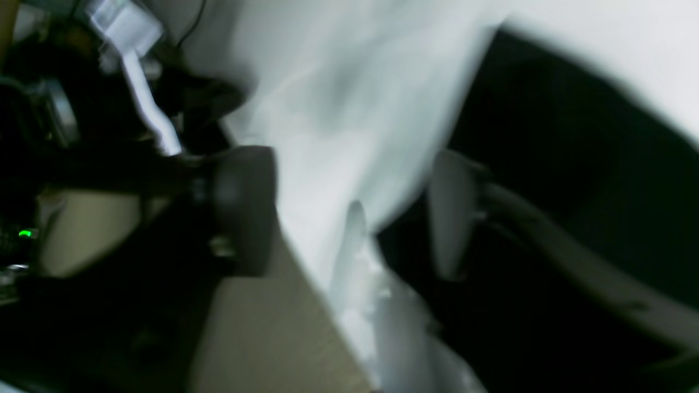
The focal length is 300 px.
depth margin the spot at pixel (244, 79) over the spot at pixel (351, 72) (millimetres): 71
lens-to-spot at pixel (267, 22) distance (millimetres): 365
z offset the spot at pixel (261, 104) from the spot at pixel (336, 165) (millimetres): 48
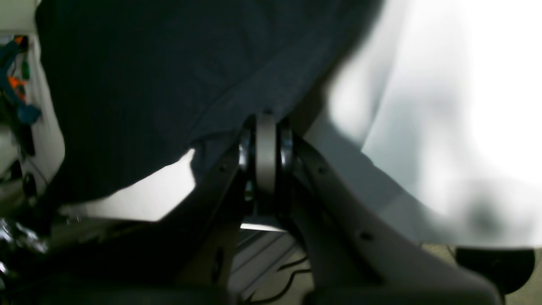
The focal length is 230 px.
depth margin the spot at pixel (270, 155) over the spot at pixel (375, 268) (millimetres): 44
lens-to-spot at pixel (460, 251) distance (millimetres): 657
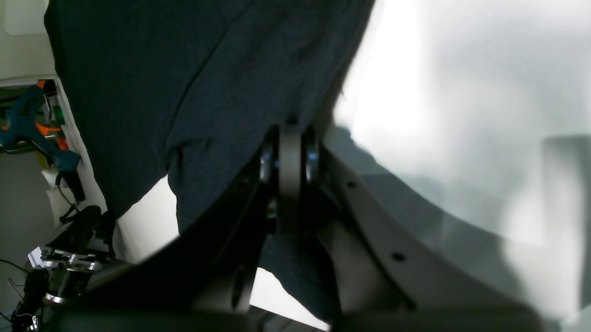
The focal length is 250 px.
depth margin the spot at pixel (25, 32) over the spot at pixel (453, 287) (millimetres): 477
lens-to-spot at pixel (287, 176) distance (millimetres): 94
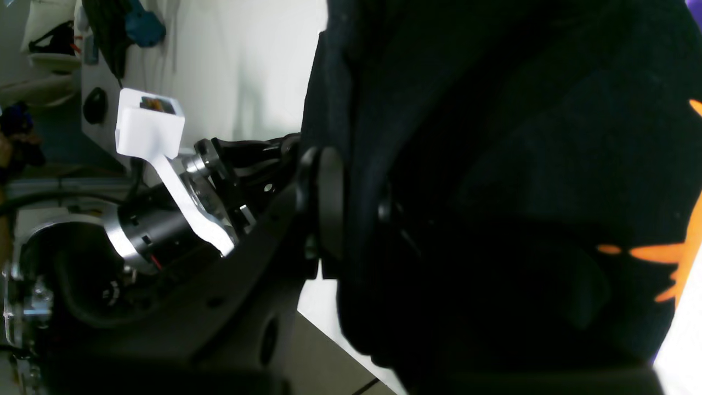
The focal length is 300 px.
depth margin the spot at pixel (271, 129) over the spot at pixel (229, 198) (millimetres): 91
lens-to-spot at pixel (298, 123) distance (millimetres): 311
